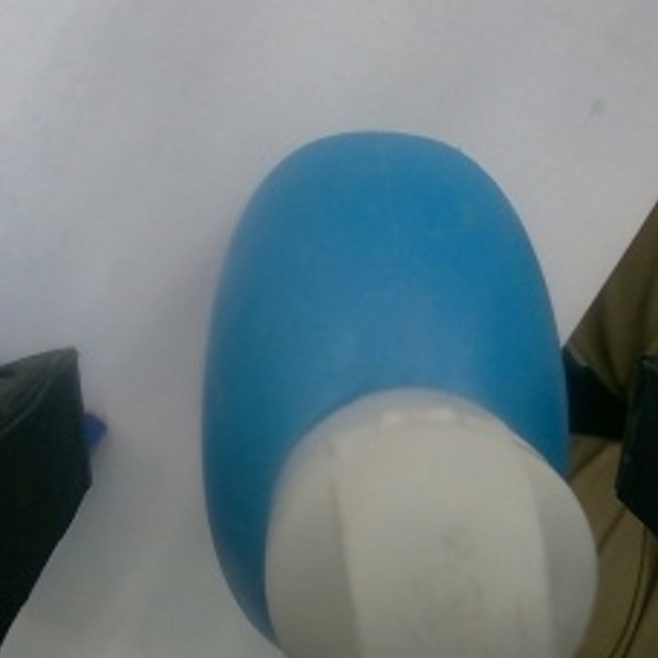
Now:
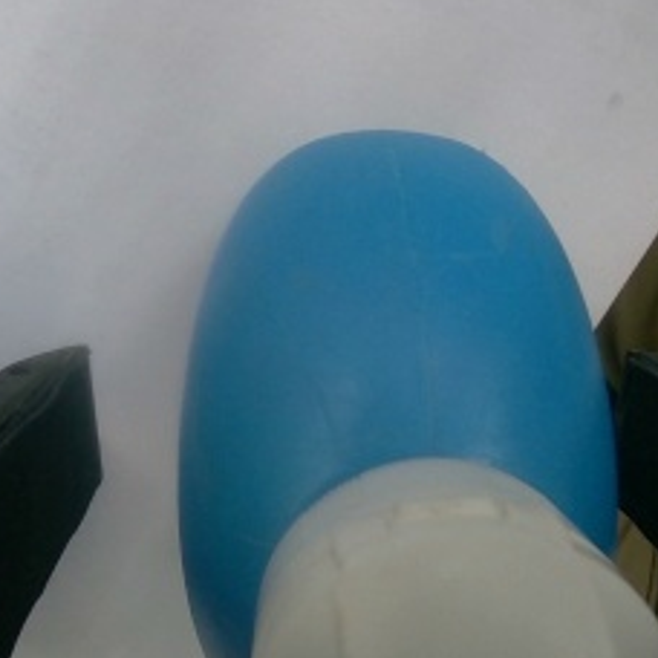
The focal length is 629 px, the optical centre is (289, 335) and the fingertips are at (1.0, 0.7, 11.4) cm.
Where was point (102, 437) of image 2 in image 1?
[115, 422]
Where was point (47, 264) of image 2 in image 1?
[64, 259]
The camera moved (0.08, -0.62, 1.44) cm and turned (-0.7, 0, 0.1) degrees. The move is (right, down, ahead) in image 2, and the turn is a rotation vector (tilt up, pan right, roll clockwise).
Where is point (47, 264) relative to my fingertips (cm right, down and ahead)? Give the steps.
Match in image 1: (64, 259)
Lens distortion: small, but the shift is too small to rely on once the turn is undone
Depth by eye ~ 22.5 cm
Right of the camera = (x - centre x) * depth / focal length = (47 - 289) * 22.5 / 629 = -8.7 cm
Down from the camera = (y - centre y) * depth / focal length = (264 - 335) * 22.5 / 629 = -2.5 cm
From the fingertips = (right, down, depth) - fingertips = (-8.7, -2.5, 22.5) - (1.0, 0.7, 11.4) = (-9.7, -3.2, 11.1) cm
Between the fingers? no
